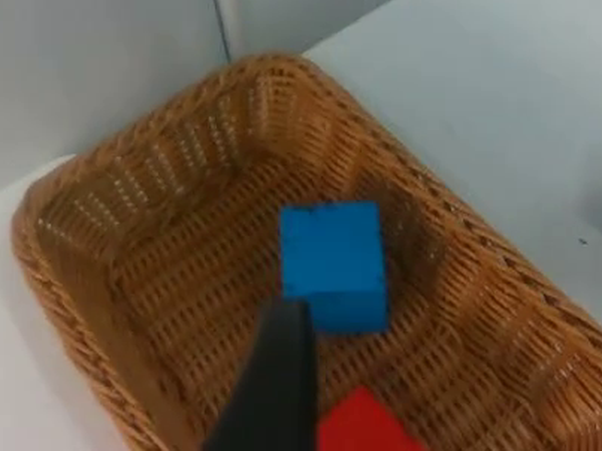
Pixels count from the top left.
The real-world width of the blue cube located at x=333, y=263 is close to 5.1cm.
Between the blue cube located at x=333, y=263 and the basket located at x=127, y=229, the one that comes first in depth is the blue cube.
